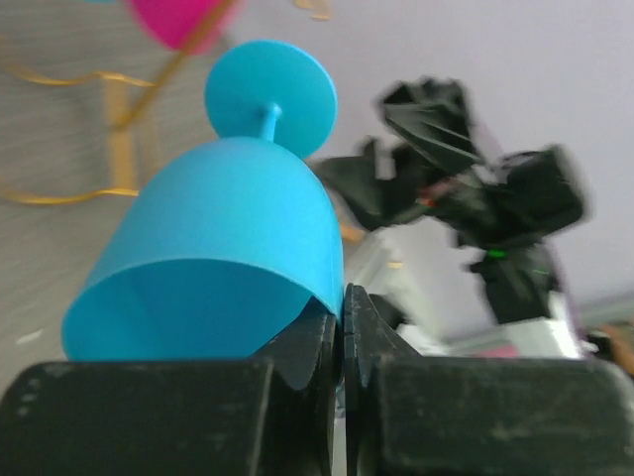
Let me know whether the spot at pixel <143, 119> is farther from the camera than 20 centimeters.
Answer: yep
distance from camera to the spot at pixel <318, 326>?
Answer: 10.2 centimeters
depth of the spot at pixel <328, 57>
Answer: 72.7 centimeters
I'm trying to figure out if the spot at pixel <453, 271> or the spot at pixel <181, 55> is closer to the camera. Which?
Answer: the spot at pixel <181, 55>
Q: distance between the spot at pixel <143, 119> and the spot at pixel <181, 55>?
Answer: 17.5 centimeters
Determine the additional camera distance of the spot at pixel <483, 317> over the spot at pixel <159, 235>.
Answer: 71.1 centimeters
